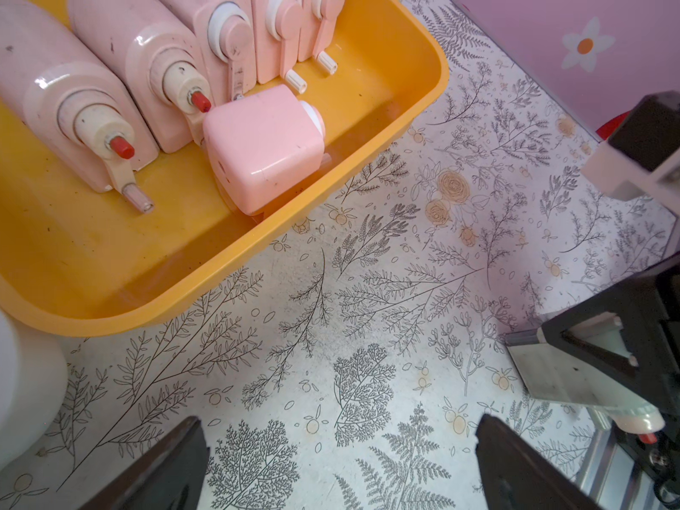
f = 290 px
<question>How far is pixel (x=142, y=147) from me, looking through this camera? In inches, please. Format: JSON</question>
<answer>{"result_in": 8.4}</answer>
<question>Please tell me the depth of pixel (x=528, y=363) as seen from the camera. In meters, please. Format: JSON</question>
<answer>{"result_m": 0.235}</answer>
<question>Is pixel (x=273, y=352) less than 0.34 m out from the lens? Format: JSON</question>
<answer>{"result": true}</answer>
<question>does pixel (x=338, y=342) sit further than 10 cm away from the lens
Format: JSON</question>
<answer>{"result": true}</answer>
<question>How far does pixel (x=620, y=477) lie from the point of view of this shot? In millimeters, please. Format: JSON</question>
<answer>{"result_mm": 235}</answer>
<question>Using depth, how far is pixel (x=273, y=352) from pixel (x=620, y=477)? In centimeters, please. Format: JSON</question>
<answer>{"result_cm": 31.3}</answer>
